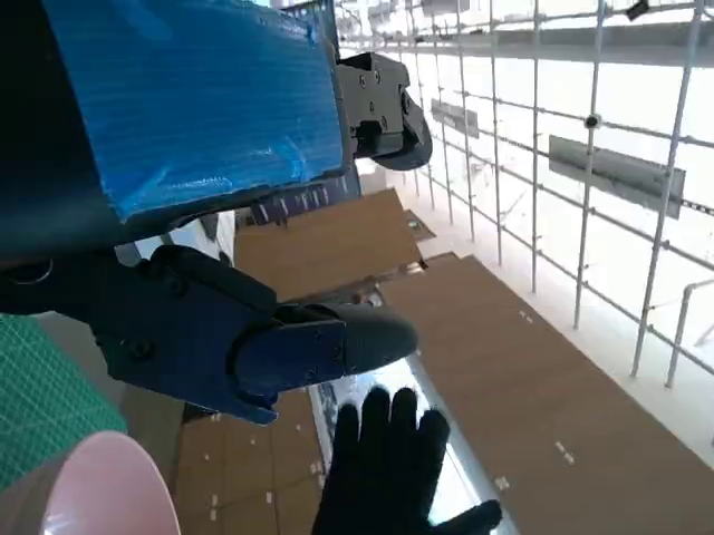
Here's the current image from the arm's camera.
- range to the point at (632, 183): 2.7 m.
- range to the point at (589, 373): 2.5 m.
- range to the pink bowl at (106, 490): 0.3 m.
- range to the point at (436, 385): 2.6 m.
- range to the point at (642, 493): 1.9 m.
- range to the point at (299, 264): 4.2 m.
